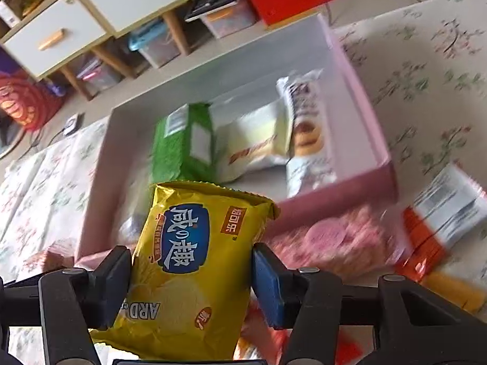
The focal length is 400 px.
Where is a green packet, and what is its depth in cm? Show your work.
Position in the image: (183, 147)
Endpoints: (153, 143), (213, 142)
Apparent span = √((213 - 153)² + (143 - 142)²) = 60 px
Actual span ≈ 5.2 cm
Depth = focal length · actual span / apparent span = 400 · 5.2 / 60 = 34.7 cm
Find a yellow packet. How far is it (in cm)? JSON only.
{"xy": [185, 302], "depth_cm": 12.4}
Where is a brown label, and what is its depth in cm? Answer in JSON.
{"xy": [236, 214], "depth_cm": 14.1}
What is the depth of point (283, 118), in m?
0.303
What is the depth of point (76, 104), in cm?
148.8
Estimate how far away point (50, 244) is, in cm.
42.0
